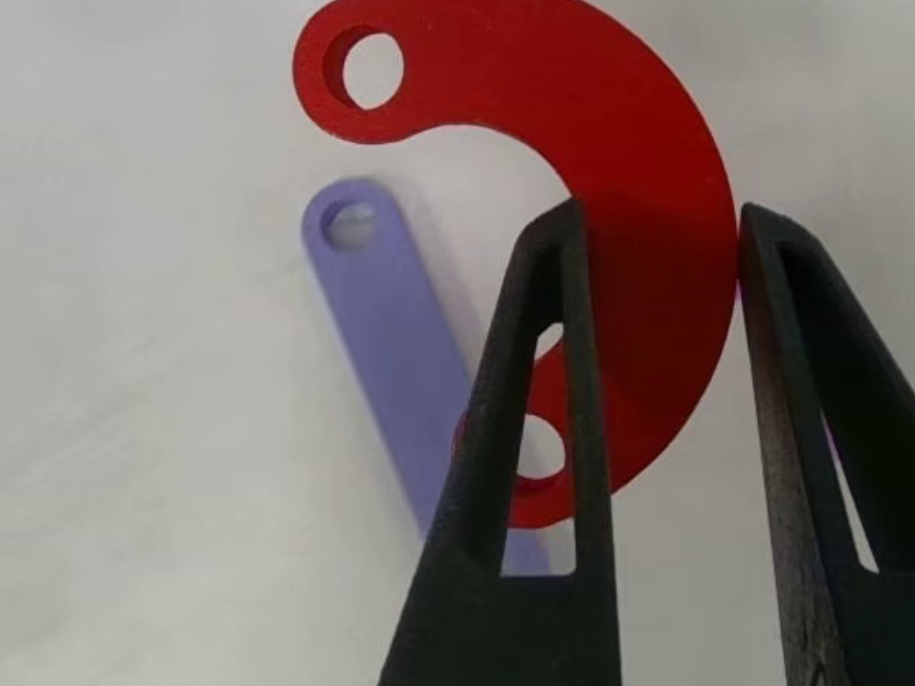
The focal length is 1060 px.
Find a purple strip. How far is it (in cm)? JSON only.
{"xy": [381, 310], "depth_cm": 19.3}
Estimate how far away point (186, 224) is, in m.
0.20
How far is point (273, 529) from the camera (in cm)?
19.5
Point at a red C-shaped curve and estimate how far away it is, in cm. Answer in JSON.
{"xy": [569, 96], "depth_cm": 13.5}
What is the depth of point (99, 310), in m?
0.20
